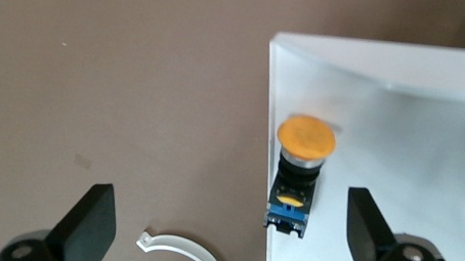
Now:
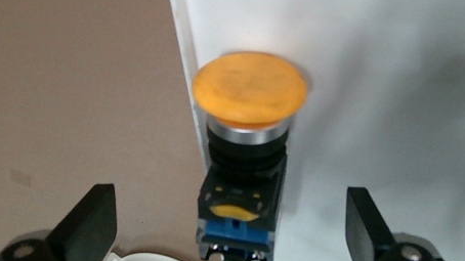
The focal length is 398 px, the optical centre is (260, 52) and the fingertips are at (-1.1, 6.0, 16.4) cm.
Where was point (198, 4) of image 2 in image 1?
[285, 90]
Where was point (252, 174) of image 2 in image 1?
[301, 182]
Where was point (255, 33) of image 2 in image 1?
[309, 106]
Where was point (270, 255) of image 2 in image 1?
[304, 227]
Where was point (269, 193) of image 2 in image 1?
[309, 193]
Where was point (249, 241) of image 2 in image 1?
[294, 218]
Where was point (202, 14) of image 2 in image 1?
[286, 95]
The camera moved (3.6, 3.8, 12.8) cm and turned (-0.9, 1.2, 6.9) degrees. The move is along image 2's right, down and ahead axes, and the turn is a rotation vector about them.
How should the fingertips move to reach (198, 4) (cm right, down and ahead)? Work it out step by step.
Match in image 1: (285, 90)
Lens distortion: small
With the camera's turn undone = (285, 90) rotated by (0.9, -1.2, -6.9) degrees = (281, 81)
Shift in x = 281 − 198 = 83 px
Pixels from centre = 281 − 260 = 21 px
Depth = (focal length × move right − pixels from centre × move ahead) ÷ shift = (398 × 3.6 − 21 × 12.8) ÷ 83 = (1432.8 − 268.8) ÷ 83 = 1164 ÷ 83 = 14.0 cm
Right of the camera = (x − centre x) × depth ÷ focal length = (198 − 260) × 14.0 ÷ 398 = -2.2 cm
Down from the camera = (y − centre y) × depth ÷ focal length = (4 − 52) × 14.0 ÷ 398 = -1.7 cm
From the fingertips = (right, down, depth) − fingertips = (-2.2, -1.7, 14.0) − (-1.1, 6.0, 16.4) = (-1.1, -7.7, -2.4) cm
Is that point where the fingertips would close? no
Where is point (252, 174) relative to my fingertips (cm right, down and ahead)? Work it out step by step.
Match in image 1: (301, 182)
Lens distortion: small
With the camera's turn undone = (301, 182) rotated by (0.9, -1.2, -6.9) degrees = (307, 170)
Shift in x = 307 − 252 = 55 px
Pixels from centre = 307 − 260 = 47 px
Depth = (focal length × move right − pixels from centre × move ahead) ÷ shift = (398 × 3.6 − 47 × 12.8) ÷ 55 = (1432.8 − 601.6) ÷ 55 = 831.2 ÷ 55 = 15.1 cm
Right of the camera = (x − centre x) × depth ÷ focal length = (252 − 260) × 15.1 ÷ 398 = -0.3 cm
Down from the camera = (y − centre y) × depth ÷ focal length = (174 − 52) × 15.1 ÷ 398 = 4.6 cm
From the fingertips = (right, down, depth) − fingertips = (-0.3, 4.6, 15.1) − (-1.1, 6.0, 16.4) = (0.8, -1.4, -1.3) cm
Is that point where the fingertips would close? maybe
